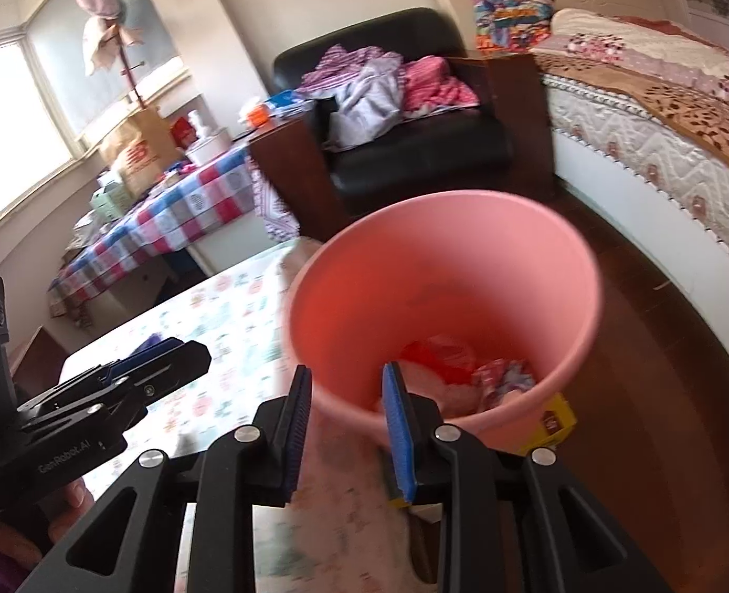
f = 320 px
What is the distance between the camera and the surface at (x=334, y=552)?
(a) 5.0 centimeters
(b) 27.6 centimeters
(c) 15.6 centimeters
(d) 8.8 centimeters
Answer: c
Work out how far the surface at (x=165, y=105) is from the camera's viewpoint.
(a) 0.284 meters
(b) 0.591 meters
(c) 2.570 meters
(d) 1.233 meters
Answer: d
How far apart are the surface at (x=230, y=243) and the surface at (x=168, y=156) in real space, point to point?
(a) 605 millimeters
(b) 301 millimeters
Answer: a
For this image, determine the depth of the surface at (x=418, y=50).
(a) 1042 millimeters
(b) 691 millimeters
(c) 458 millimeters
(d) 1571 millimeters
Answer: a
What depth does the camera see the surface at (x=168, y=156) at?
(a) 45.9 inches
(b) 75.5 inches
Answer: a
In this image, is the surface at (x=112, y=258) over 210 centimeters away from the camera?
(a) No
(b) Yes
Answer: a
